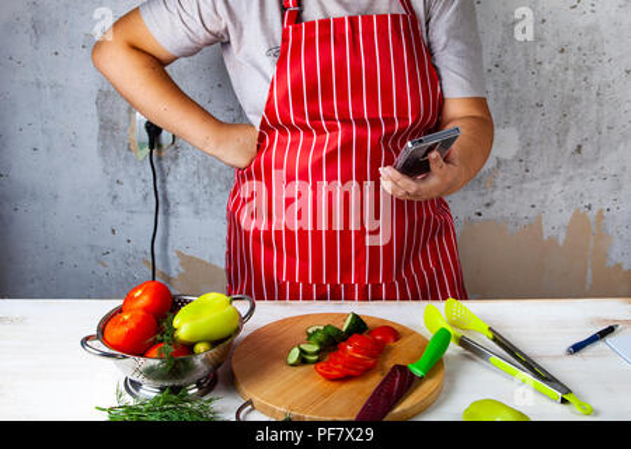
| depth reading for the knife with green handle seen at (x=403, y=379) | 109 centimetres |
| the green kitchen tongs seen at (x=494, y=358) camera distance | 116 centimetres |
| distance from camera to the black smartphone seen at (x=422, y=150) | 135 centimetres |
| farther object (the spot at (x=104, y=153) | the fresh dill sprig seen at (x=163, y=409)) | the spot at (x=104, y=153) |
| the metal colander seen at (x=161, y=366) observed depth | 105 centimetres |
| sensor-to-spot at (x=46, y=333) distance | 128 centimetres |
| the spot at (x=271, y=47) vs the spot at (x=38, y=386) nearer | the spot at (x=38, y=386) |
